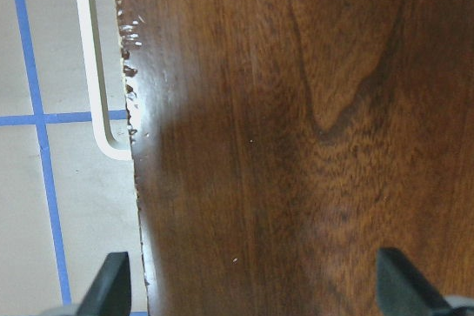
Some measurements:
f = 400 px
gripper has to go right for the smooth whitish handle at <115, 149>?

no

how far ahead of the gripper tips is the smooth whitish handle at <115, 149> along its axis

0.100 meters

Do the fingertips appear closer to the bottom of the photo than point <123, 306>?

no

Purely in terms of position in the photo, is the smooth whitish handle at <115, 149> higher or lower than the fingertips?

higher

